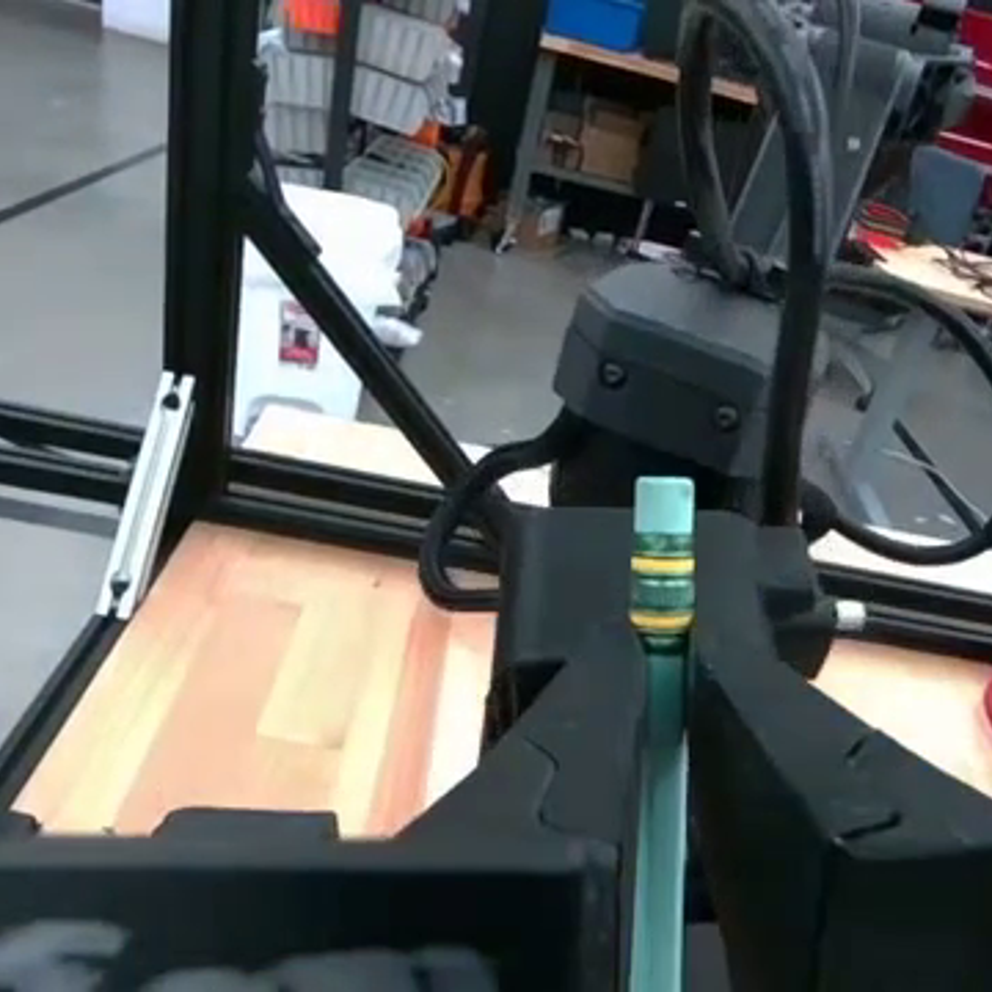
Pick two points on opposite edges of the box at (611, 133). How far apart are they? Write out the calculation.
Actual size ≈ 30.8 cm
Endpoints: (603, 178), (617, 105)
Apparent size = sqrt((617 - 603)^2 + (178 - 105)^2) = 74 px
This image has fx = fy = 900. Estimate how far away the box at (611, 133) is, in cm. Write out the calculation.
Depth = focal length * actual size / apparent size = 900 * 30.8 / 74 = 374.6 cm
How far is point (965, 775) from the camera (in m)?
0.57
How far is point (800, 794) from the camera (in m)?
0.07
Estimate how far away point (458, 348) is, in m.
3.00
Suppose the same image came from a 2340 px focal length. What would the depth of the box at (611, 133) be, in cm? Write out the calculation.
Depth = focal length * actual size / apparent size = 2340 * 30.8 / 74 = 973.9 cm
